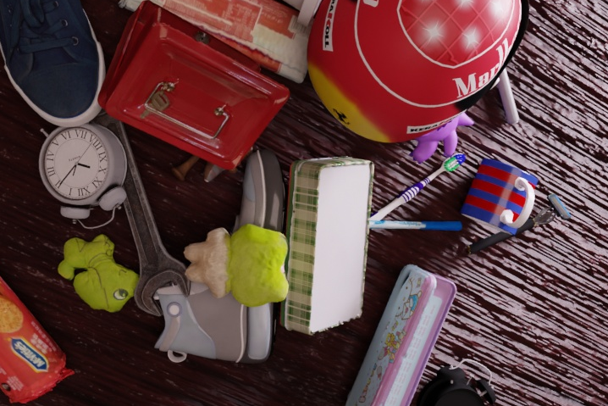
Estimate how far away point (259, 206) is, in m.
0.873
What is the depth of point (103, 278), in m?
0.893
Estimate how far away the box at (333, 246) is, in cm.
92.9
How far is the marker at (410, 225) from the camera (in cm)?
99.4
